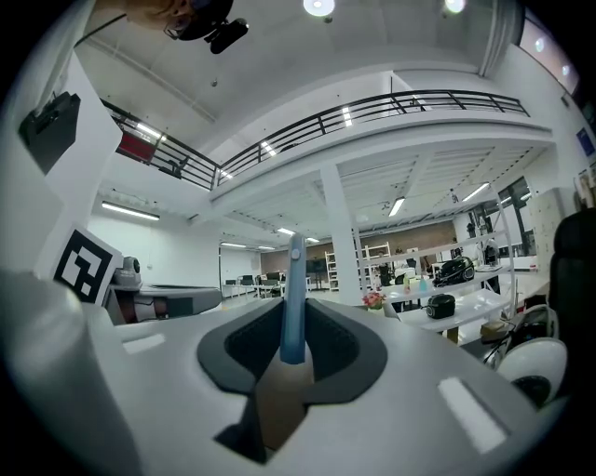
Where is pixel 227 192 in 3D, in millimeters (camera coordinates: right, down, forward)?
(-1247, -723, 2298)

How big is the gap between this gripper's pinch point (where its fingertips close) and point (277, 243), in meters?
5.655

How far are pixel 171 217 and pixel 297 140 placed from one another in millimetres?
3252

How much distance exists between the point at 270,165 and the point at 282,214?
5.899 ft

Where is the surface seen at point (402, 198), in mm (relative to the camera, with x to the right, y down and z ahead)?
(2082, -695, 2365)

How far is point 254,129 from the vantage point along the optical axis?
14.269 ft

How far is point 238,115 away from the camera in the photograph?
285.2 centimetres

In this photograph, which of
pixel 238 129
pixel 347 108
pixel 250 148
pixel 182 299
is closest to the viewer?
pixel 182 299

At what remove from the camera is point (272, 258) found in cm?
589.1

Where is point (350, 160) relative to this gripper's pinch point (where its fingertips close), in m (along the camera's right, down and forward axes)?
(0.619, -0.902, 1.357)

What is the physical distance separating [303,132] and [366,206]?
2358 millimetres

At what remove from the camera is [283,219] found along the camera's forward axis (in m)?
3.968

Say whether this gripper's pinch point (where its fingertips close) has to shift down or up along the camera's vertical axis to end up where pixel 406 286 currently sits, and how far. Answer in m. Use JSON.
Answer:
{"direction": "down", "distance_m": 0.479}

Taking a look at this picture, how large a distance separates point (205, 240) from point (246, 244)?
1703 mm

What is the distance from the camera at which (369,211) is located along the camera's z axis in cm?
346.2

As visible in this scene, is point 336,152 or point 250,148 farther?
point 250,148

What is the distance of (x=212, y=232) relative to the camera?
12.214ft

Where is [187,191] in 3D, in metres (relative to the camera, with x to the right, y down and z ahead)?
(-1.997, -0.771, 2.109)

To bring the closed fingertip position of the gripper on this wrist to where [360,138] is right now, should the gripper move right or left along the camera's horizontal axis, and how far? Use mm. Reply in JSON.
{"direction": "right", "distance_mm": 766}

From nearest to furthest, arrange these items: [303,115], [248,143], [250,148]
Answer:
[250,148] → [303,115] → [248,143]

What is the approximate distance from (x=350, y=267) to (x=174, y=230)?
3714 mm

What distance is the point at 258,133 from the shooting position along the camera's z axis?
453.5 centimetres

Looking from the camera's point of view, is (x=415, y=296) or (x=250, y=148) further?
(x=250, y=148)

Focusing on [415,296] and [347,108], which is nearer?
[415,296]

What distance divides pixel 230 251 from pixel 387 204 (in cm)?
568.8

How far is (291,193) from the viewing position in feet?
8.349

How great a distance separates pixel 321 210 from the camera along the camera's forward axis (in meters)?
3.528
